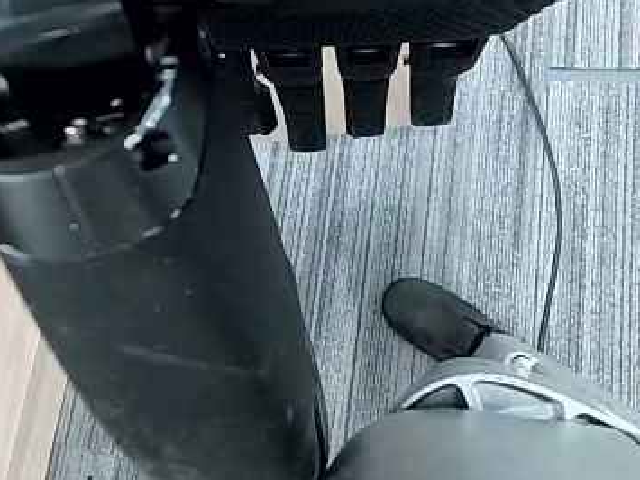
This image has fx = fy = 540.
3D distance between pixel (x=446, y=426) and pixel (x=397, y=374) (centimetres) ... 46.9
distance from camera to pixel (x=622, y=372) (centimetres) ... 55.9
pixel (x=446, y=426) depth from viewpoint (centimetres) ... 13.2
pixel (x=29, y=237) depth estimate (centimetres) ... 6.4
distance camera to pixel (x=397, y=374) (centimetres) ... 58.9
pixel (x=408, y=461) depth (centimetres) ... 11.6
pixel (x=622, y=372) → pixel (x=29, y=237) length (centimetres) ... 61.0
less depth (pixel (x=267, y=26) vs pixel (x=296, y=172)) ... pixel (x=267, y=26)
